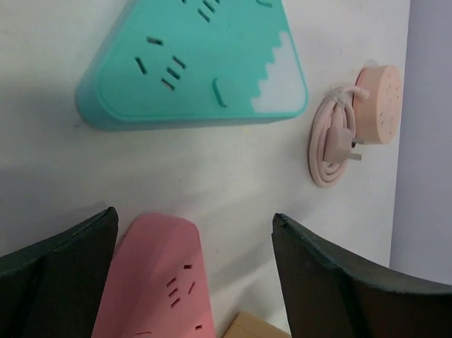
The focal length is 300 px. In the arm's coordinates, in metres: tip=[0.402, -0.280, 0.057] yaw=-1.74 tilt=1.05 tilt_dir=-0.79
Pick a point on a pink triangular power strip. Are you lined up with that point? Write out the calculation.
Pink triangular power strip: pixel (154, 321)
Spot straight below the gripper: (158, 210)
Error right in the image ≈ -0.018 m
Error up in the image ≈ -0.050 m
Image right, in the arm's axes = (cos(yaw), sin(yaw)) = (cos(-1.74), sin(-1.74)) = (-0.168, -0.986)
Image up, in the arm's axes = (-sin(yaw), cos(yaw)) = (0.986, -0.168)
Move = error right × image right + error up × image up = -0.018 × (-0.168, -0.986) + (-0.050) × (0.986, -0.168) = (-0.046, 0.026) m
Goal = tip + move = (0.402, -0.280) + (-0.046, 0.026) = (0.356, -0.254) m
Distance to move = √((-0.046)² + 0.026²) = 0.053 m
Lined up (within 0.02 m)? 0.053 ≥ 0.02, so no
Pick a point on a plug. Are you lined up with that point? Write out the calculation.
Plug: pixel (340, 138)
Spot straight below the gripper: (158, 210)
Error right in the image ≈ 0.196 m
Error up in the image ≈ 0.049 m
Image right, in the arm's axes = (cos(yaw), sin(yaw)) = (cos(-1.74), sin(-1.74)) = (-0.168, -0.986)
Image up, in the arm's axes = (-sin(yaw), cos(yaw)) = (0.986, -0.168)
Move = error right × image right + error up × image up = 0.196 × (-0.168, -0.986) + 0.049 × (0.986, -0.168) = (0.015, -0.201) m
Goal = tip + move = (0.402, -0.280) + (0.015, -0.201) = (0.417, -0.481) m
Distance to move = √(0.015² + (-0.201)²) = 0.202 m
Lined up (within 0.02 m)? 0.202 ≥ 0.02, so no
